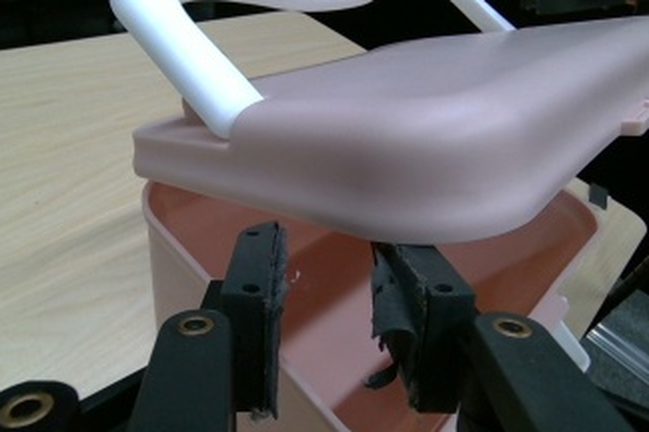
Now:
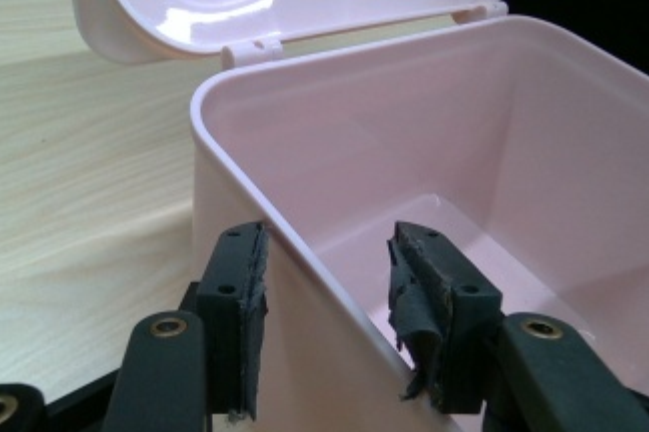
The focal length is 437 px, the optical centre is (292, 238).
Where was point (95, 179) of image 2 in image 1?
[81, 231]
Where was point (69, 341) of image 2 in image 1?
[71, 360]
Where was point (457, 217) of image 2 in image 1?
hidden
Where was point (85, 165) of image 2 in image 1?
[72, 220]
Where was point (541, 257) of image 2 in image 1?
hidden
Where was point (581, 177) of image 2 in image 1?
hidden
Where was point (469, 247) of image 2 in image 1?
hidden
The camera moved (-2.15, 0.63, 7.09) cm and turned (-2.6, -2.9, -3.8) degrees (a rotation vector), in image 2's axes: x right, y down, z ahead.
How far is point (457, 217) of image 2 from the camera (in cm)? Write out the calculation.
In image 1: hidden, so can't triangulate
Depth by eye ~ 30.2 cm
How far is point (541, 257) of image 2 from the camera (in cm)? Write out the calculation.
In image 1: hidden, so can't triangulate
Depth by eye ~ 27.5 cm
